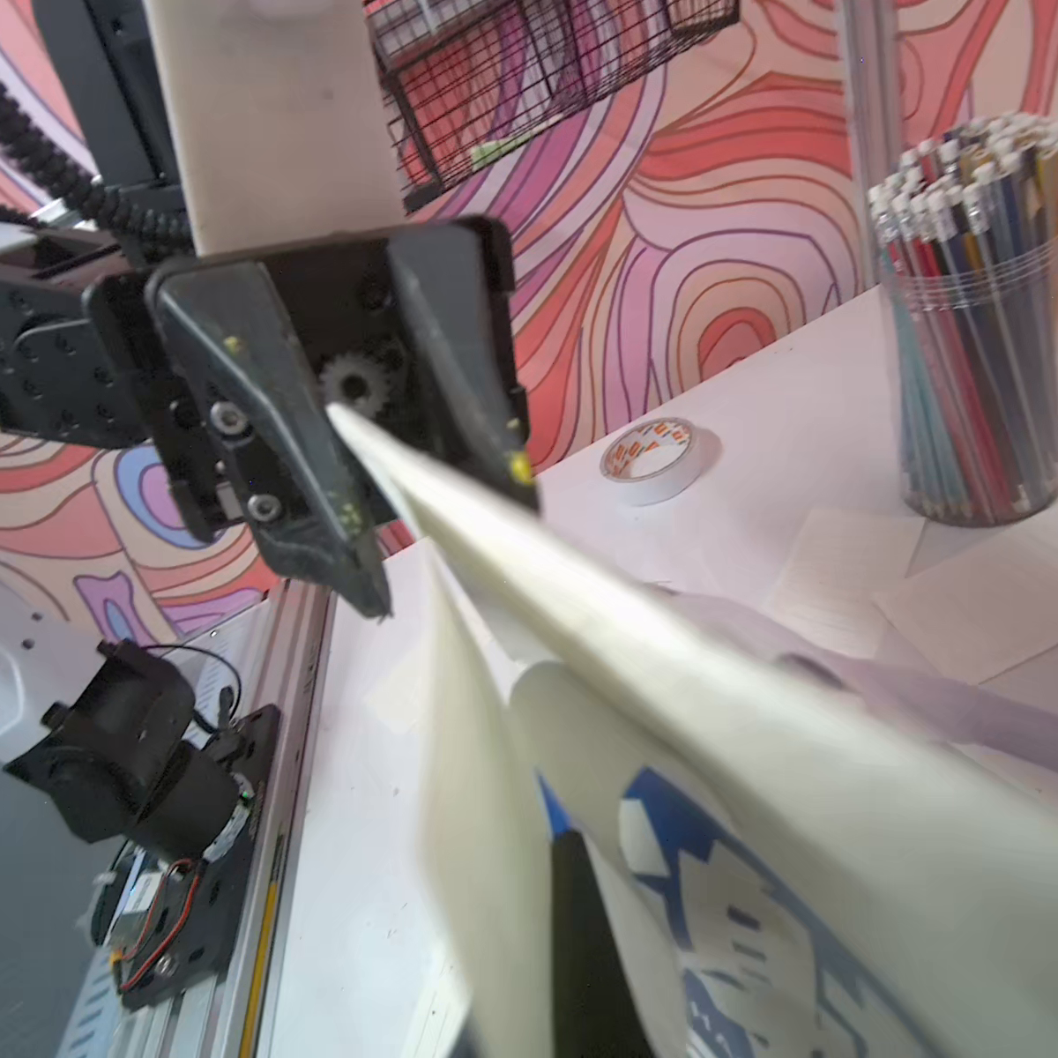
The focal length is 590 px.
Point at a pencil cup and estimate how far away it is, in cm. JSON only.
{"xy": [984, 324], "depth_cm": 29.2}
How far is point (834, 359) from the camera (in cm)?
55.5
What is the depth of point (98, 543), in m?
0.630
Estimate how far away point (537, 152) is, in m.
0.560
